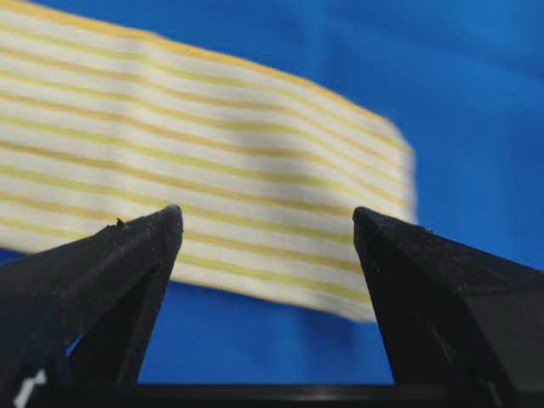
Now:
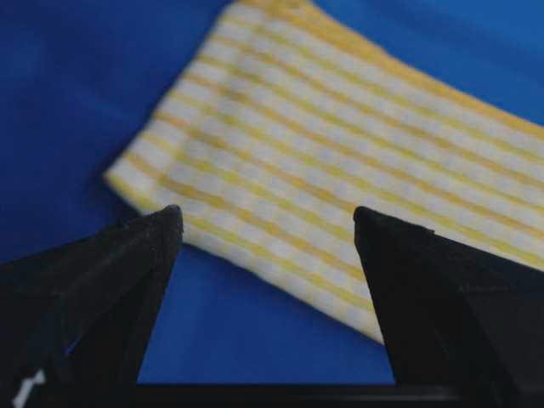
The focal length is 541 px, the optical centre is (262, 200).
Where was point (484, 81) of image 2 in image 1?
out of view
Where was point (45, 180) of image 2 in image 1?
out of view
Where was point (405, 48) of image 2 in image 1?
out of view
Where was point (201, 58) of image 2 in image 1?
out of view
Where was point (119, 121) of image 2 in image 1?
out of view
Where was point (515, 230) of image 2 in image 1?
[89, 119]
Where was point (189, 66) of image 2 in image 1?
out of view
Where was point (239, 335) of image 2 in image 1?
out of view
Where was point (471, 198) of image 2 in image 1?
[46, 98]
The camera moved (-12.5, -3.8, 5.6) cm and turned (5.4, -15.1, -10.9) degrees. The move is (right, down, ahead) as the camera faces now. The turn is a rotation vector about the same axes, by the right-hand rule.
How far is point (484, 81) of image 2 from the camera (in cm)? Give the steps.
Same point in image 1: out of view, so can't triangulate
Estimated depth ≈ 28.1 cm
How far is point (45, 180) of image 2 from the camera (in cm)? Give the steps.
Same point in image 1: out of view, so can't triangulate
Estimated depth ≈ 24.7 cm
